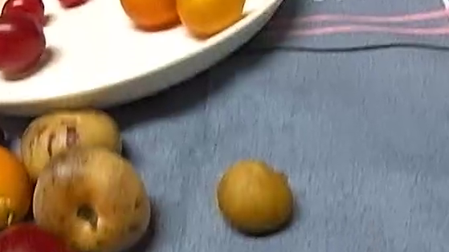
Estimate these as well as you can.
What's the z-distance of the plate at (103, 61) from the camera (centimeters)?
Approx. 29 centimeters
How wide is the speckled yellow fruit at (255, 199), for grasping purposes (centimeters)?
Approx. 3 centimeters
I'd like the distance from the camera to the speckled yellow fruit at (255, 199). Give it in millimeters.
Approx. 179 millimeters
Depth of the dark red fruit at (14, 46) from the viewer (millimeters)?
Approx. 278 millimeters
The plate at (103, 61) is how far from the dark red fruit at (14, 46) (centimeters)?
Approx. 6 centimeters
